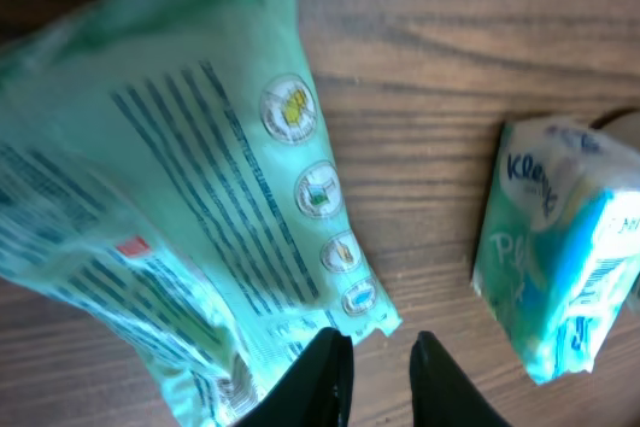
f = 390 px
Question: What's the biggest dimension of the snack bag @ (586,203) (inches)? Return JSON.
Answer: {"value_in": 2.8}

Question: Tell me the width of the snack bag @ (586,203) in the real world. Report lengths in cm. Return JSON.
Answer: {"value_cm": 4.9}

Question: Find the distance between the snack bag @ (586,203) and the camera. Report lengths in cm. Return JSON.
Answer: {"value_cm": 9.6}

